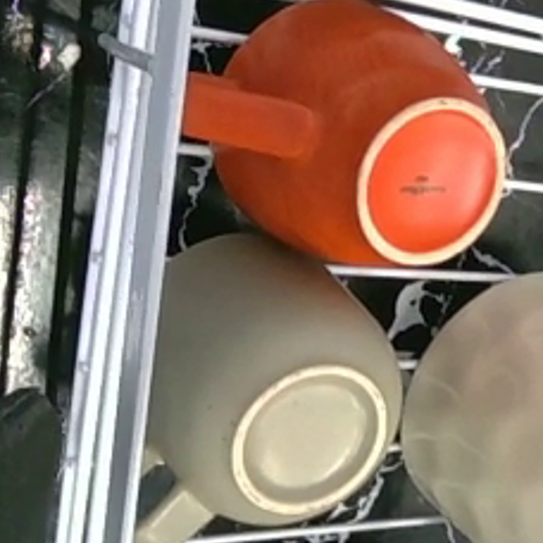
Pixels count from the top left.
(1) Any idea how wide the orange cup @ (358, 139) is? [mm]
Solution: 61
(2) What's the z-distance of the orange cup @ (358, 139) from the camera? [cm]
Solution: 19.3
